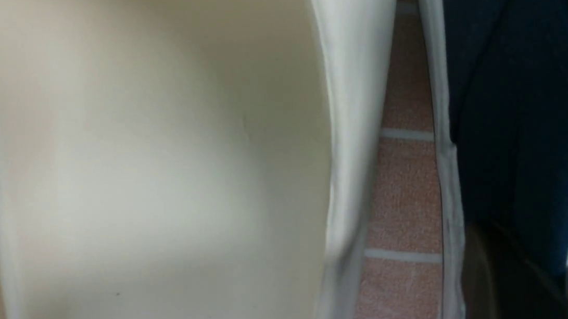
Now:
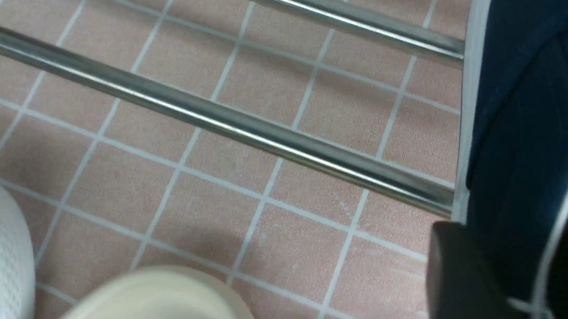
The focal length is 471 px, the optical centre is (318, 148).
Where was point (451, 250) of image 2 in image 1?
on the gripper
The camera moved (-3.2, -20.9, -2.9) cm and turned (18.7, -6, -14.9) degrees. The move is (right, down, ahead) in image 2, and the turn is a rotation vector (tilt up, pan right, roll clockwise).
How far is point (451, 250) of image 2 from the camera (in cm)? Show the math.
In image 1: it moves with the camera, so can't triangulate
Estimated depth ~ 9.7 cm
